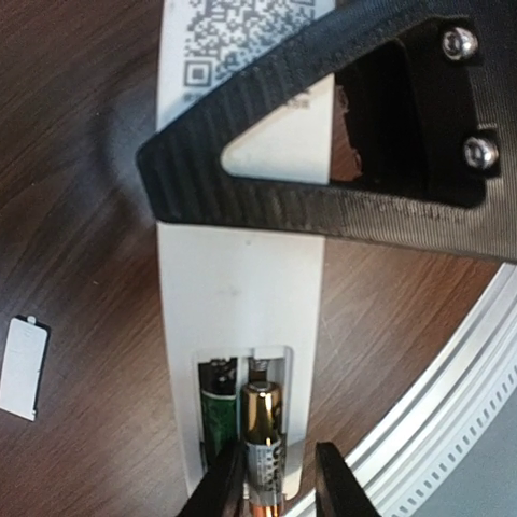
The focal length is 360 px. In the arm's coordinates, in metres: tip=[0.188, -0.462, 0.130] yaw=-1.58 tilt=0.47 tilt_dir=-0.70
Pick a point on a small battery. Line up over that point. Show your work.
Small battery: pixel (262, 395)
Spot straight below the gripper: (279, 457)
Gap right in the image ~ -0.006 m
Gap up in the image ~ 0.023 m
Image right, in the arm's axes = (cos(yaw), sin(yaw)) = (cos(-1.58), sin(-1.58)) = (-0.009, -1.000)
Image up, in the arm's axes = (-sin(yaw), cos(yaw)) = (1.000, -0.009)
Move = gap right * image right + gap up * image up = -0.006 * (-0.009, -1.000) + 0.023 * (1.000, -0.009) = (0.023, 0.006) m
Goal = tip + move = (0.188, -0.462) + (0.023, 0.006) = (0.211, -0.456) m
Length of the move = sqrt(0.023**2 + 0.006**2) = 0.024 m
Lined up to begin with (within 0.02 m)? 0.024 >= 0.02, so no
